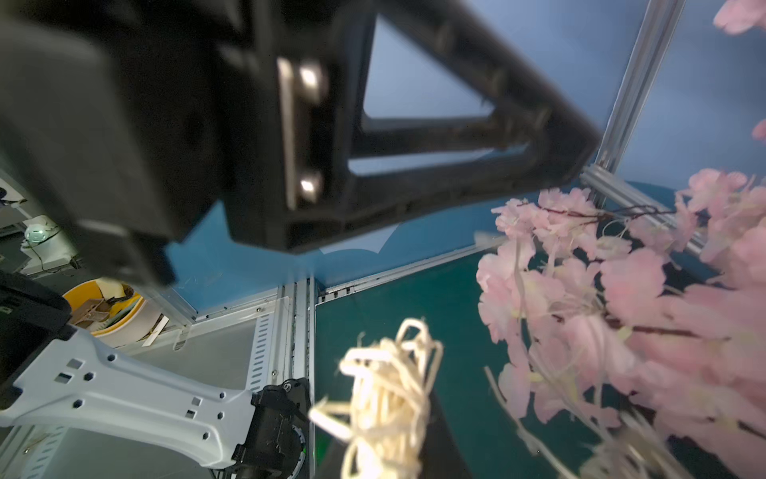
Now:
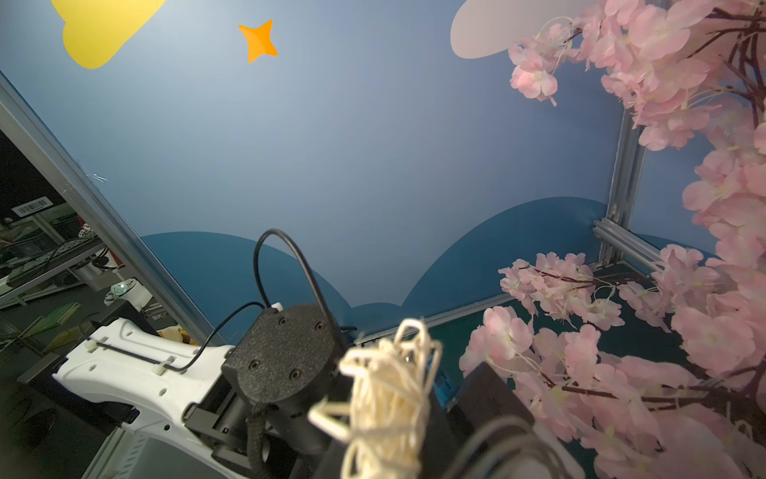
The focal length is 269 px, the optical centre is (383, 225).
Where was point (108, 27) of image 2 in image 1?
out of view
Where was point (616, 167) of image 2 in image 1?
[615, 107]
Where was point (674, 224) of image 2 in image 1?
[665, 170]
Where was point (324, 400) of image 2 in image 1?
on the gripper
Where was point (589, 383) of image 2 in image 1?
[654, 320]
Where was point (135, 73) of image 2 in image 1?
out of view
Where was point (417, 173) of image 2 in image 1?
[406, 93]
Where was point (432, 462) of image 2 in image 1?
on the gripper
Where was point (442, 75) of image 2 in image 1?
out of view
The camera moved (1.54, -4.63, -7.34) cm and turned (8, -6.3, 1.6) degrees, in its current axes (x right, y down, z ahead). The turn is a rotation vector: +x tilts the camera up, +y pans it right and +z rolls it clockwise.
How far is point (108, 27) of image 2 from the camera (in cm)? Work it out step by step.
Match in image 1: out of view, so can't triangulate
Depth ≈ 39.0 cm
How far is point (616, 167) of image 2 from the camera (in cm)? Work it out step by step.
Match in image 1: (615, 107)
Lens distortion: small, but non-square pixels can throw off triangulation
Depth ≈ 60.4 cm
